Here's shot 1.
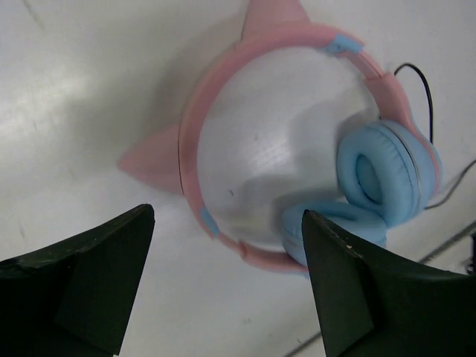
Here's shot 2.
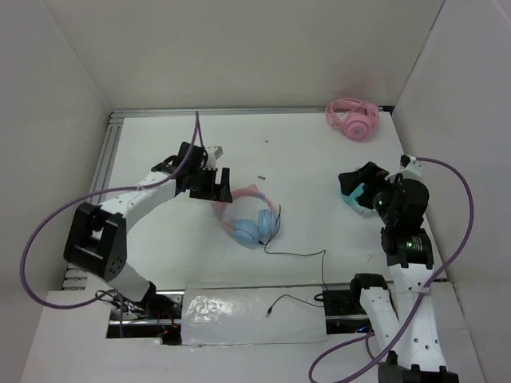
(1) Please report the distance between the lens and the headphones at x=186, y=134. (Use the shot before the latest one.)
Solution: 20.8 centimeters
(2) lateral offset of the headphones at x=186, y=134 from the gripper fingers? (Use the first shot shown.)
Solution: left by 3.1 centimeters
